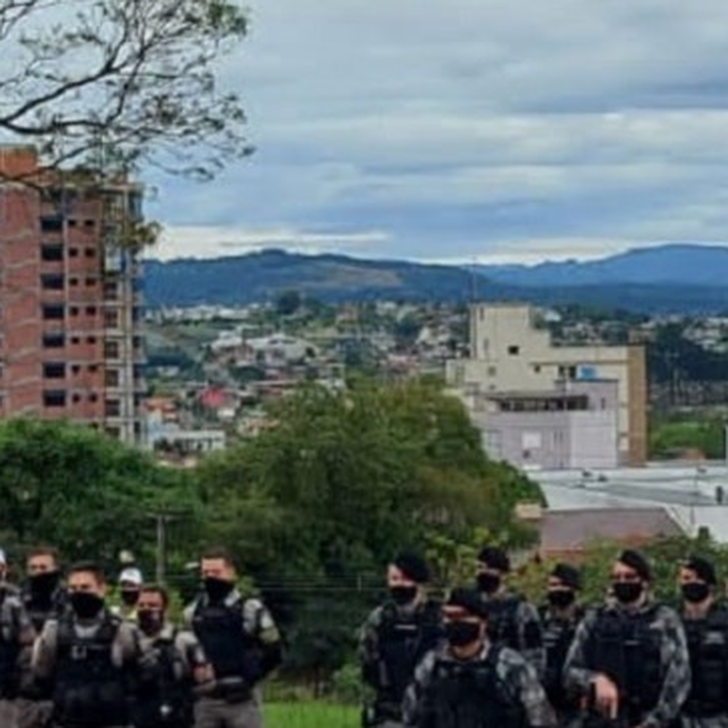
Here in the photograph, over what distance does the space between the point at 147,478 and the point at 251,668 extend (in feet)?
116

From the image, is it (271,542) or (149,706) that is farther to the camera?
(271,542)

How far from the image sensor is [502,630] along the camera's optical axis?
12.5 m

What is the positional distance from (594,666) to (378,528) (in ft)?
128

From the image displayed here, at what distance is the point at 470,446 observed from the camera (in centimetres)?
5600

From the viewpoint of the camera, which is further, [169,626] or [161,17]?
[161,17]

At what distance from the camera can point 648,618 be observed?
11.3m

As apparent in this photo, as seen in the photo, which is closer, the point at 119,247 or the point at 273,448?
the point at 119,247

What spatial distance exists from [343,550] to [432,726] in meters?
39.3

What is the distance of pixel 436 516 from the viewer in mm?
51130

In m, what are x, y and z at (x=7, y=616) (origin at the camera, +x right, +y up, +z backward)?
(-2.16, -1.53, -13.37)

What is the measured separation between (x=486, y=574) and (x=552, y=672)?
2.33 ft

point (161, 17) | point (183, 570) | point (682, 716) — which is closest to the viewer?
point (682, 716)

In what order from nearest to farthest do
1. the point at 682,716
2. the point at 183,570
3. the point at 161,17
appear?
1. the point at 682,716
2. the point at 161,17
3. the point at 183,570

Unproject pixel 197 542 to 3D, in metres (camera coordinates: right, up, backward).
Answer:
(-3.52, -3.78, -46.59)

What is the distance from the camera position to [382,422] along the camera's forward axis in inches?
2026

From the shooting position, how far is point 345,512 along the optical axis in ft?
165

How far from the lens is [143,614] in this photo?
42.1 feet

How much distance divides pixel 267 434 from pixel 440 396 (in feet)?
24.3

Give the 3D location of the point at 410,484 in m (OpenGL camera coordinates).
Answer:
(1.07, -2.78, -50.59)

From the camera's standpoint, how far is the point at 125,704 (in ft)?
39.5

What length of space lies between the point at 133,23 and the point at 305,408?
35.1 m

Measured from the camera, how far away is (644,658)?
1119 cm
